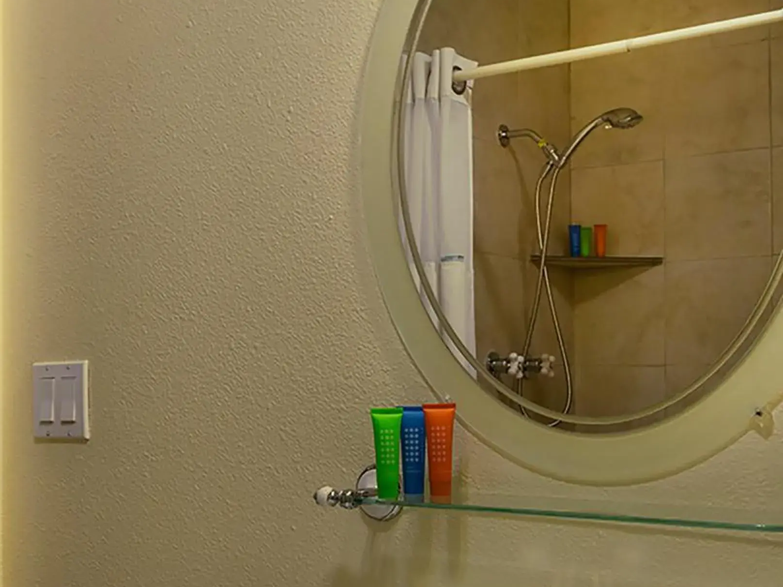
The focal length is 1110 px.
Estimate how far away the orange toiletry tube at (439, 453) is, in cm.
115.2
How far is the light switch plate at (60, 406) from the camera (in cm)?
164.3
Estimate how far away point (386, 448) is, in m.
1.166
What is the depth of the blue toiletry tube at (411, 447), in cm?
116.2
